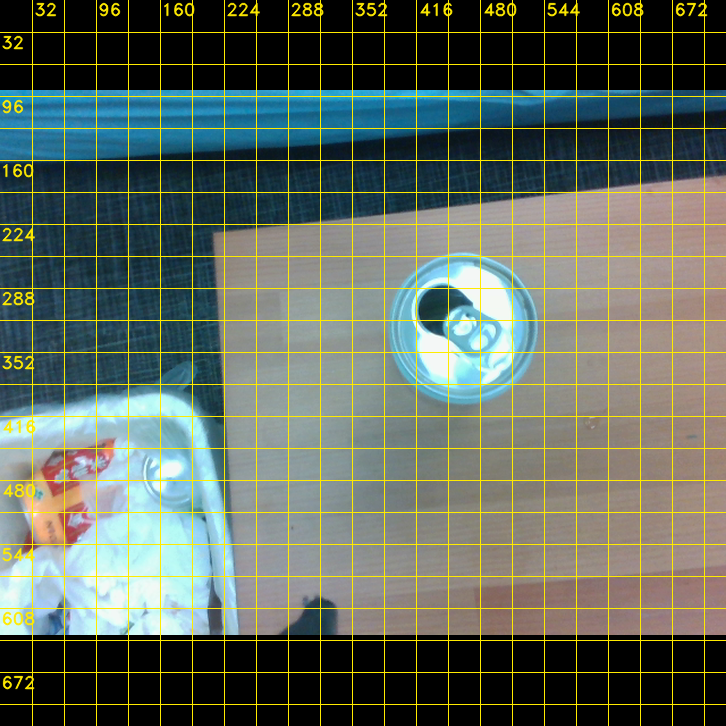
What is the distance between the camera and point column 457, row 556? Roughly 15.2 in.
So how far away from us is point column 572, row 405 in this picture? It's 15.5 in away.
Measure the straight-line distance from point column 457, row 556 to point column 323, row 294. Looks like 6.6 in.
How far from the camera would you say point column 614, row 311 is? Depth: 15.7 in.
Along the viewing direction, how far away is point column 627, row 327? 15.6 in or so.
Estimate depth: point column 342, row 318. Depth: 16.1 in.
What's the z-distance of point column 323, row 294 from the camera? Point column 323, row 294 sits about 16.2 in away.
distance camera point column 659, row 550 Around 14.9 in.
